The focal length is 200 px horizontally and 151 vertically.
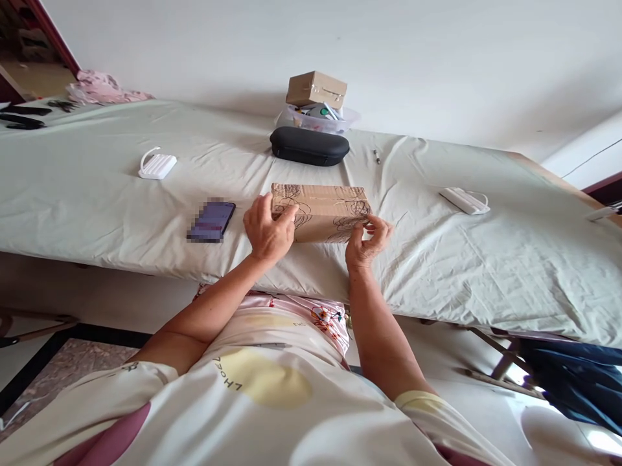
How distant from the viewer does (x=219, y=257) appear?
0.422m

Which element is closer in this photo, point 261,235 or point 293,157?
point 261,235

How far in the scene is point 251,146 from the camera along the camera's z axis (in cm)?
83.5

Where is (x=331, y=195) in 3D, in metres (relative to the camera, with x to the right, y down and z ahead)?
(0.039, -0.101, 0.436)

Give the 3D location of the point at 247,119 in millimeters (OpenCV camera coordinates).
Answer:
(-341, -803, 1060)

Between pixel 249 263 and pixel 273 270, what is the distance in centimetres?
10.0

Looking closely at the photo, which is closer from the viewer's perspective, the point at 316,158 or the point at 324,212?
the point at 324,212

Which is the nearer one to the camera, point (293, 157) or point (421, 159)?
point (293, 157)

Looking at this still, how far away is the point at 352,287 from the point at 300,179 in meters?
0.489

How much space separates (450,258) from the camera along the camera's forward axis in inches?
22.97

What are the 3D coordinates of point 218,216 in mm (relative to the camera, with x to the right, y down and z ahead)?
(-235, -55, 488)

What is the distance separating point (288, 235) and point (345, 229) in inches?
5.77

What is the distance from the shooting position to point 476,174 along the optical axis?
1.002 meters

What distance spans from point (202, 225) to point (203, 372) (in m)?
0.387

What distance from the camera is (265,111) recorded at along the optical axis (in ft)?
3.685

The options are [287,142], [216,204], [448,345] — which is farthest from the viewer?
[448,345]

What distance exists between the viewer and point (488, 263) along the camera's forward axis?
2.000 feet

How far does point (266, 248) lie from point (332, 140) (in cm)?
62.0

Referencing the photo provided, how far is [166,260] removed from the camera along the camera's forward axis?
0.384 metres

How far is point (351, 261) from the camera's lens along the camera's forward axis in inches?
16.65

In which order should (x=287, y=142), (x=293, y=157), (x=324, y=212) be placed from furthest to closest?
1. (x=293, y=157)
2. (x=287, y=142)
3. (x=324, y=212)

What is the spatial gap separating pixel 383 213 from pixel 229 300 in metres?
0.533

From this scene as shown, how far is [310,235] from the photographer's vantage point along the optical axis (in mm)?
461
